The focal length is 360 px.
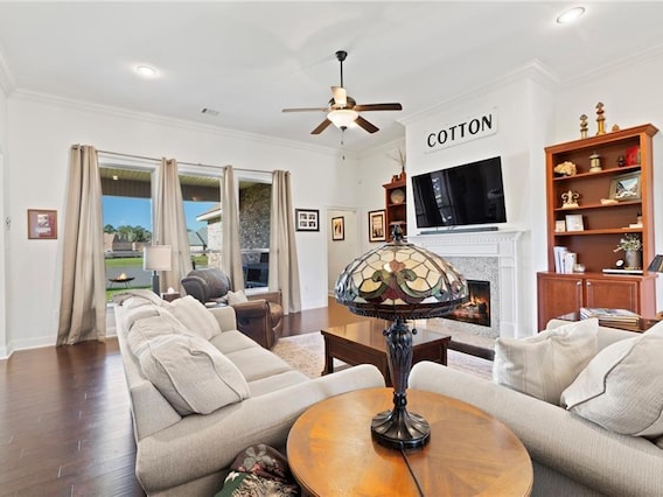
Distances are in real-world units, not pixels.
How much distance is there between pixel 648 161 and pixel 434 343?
9.58 ft

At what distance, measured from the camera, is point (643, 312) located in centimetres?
338

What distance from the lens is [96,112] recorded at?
493 centimetres

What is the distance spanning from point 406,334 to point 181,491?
0.91 meters

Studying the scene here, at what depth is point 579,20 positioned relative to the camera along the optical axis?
3195 mm

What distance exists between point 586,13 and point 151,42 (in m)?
4.01

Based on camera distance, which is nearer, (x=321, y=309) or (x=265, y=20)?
(x=265, y=20)

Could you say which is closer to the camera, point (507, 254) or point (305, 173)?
point (507, 254)

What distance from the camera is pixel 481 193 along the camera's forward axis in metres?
4.52

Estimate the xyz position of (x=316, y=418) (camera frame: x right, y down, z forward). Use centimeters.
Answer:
(-5, 59, 124)

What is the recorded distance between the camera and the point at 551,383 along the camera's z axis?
1294 millimetres

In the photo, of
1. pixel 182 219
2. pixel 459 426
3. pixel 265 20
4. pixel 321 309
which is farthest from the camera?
pixel 321 309

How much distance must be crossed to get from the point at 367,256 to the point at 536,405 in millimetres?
784

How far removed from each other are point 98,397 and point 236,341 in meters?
1.23

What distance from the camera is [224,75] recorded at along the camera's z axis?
4.17 meters

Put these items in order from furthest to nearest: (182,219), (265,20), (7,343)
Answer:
1. (182,219)
2. (7,343)
3. (265,20)

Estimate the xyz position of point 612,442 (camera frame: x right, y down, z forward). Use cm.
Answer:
(80, 56, 100)

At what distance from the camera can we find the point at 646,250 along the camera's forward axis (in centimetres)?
343

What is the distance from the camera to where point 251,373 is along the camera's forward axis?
2208 mm

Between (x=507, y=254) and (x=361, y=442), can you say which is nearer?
(x=361, y=442)

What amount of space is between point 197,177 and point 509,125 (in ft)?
15.5

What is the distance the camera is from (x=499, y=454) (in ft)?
3.25

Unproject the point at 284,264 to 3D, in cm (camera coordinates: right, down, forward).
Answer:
(-85, 29, 642)
